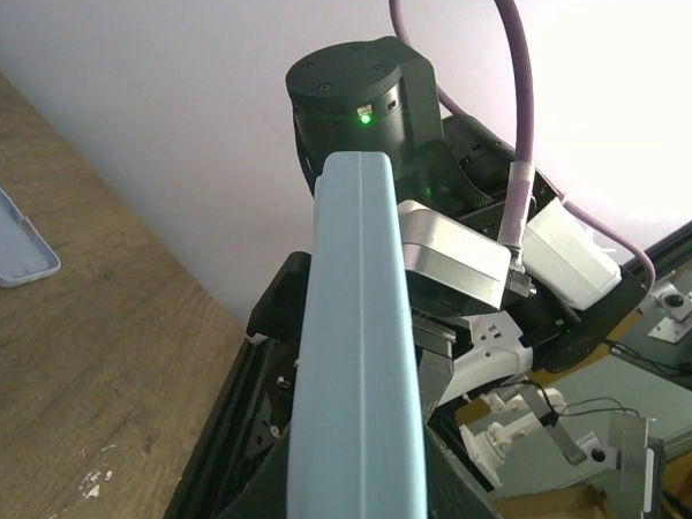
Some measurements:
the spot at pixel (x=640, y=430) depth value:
65.6 centimetres.
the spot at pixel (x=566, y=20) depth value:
64.5 centimetres.
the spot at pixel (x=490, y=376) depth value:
46.7 centimetres.
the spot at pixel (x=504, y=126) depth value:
68.7 centimetres.
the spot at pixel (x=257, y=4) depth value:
65.2 centimetres.
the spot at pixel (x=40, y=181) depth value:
54.3 centimetres.
